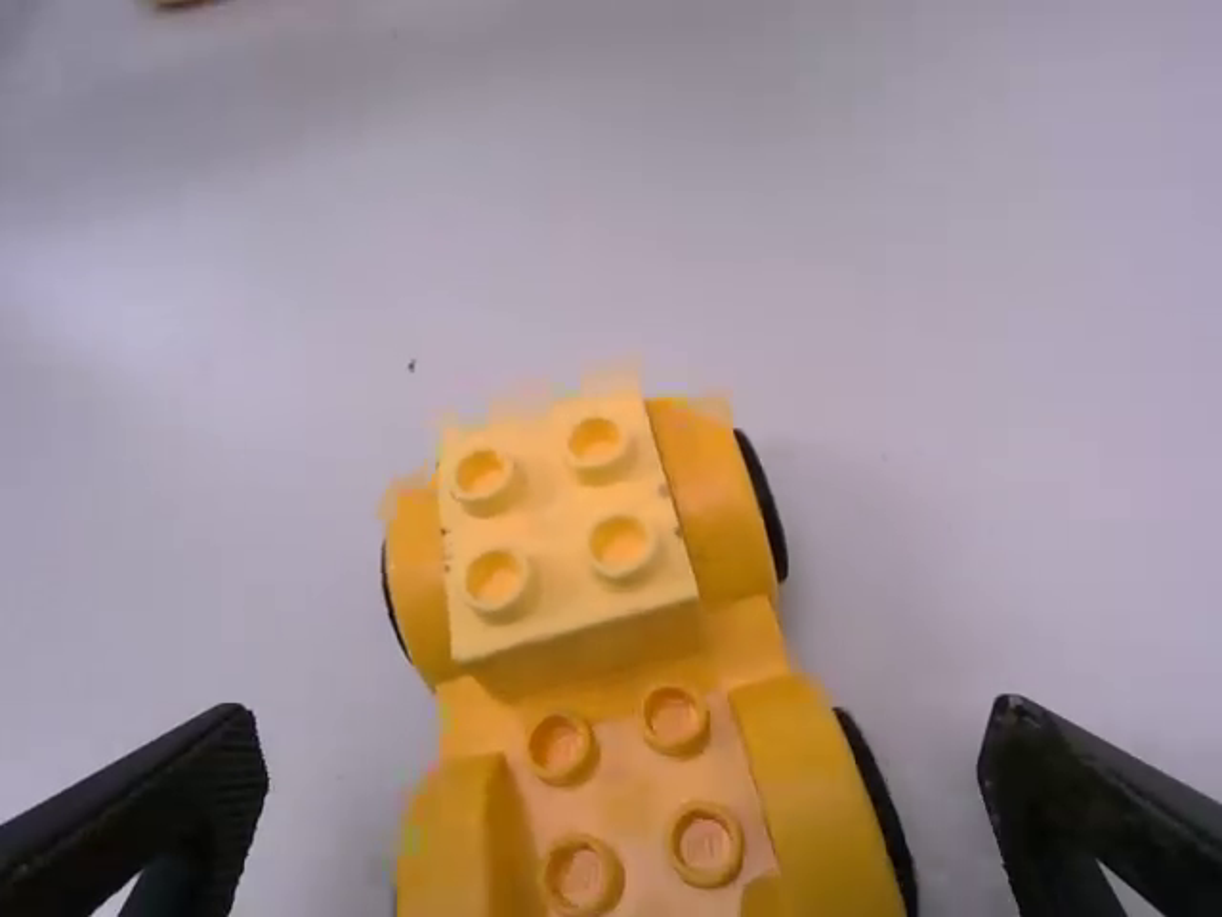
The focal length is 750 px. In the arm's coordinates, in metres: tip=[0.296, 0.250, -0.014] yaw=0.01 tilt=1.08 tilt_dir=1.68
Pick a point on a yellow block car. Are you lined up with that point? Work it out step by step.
Yellow block car: pixel (575, 619)
Where the gripper would land, going straight down: (621, 745)
Offset right in the picture ≈ -0.003 m
Offset up in the picture ≈ 0.011 m
Picture right, in the arm's axes = (cos(yaw), sin(yaw)) = (cos(0.01), sin(0.01)) = (1.000, 0.010)
Picture up, in the arm's axes = (-sin(yaw), cos(yaw)) = (-0.010, 1.000)
Move = offset right × picture right + offset up × picture up = -0.003 × (1.000, 0.010) + 0.011 × (-0.010, 1.000) = (-0.003, 0.011) m
Target = tip + move = (0.296, 0.250) + (-0.003, 0.011) = (0.293, 0.261) m
Distance to move = √((-0.003)² + 0.011²) = 0.011 m
Lined up (within 0.02 m)? 0.011 < 0.02, so yes
